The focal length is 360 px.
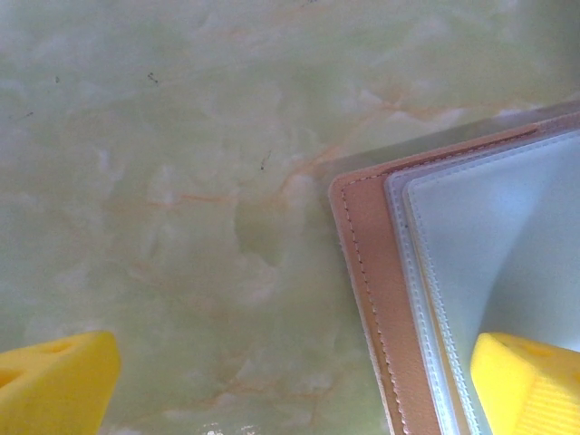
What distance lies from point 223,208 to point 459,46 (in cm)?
8.5

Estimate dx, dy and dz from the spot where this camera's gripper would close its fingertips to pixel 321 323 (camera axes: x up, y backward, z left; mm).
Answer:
(-1, -8, -8)

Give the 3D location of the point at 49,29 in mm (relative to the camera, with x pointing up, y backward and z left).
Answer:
(57, -108, 73)

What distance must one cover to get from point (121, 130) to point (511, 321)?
126 mm

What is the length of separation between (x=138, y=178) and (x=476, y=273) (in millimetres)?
101

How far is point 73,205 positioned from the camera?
10.6 centimetres

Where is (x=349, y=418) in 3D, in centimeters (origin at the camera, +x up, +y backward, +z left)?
(-5.8, -10.2, -1.7)

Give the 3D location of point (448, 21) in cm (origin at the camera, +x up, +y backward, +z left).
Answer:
(5.9, -10.6, -4.7)

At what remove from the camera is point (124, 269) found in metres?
0.105

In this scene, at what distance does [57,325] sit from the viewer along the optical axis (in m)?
0.104

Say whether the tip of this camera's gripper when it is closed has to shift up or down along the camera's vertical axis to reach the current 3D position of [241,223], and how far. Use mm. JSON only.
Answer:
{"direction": "up", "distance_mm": 28}

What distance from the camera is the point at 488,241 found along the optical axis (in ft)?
0.326

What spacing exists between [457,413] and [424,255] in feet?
0.154

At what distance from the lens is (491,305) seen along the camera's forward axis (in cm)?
10.0

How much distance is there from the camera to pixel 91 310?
10.4 centimetres

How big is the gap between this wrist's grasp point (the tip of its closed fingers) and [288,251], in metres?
0.022

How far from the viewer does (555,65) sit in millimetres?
105

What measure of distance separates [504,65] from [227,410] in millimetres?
130

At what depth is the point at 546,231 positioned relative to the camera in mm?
99

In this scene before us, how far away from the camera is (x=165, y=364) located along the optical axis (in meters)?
0.103

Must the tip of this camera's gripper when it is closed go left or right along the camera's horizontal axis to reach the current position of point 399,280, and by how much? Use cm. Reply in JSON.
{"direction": "right", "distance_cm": 3.0}

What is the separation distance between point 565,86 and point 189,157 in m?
0.113
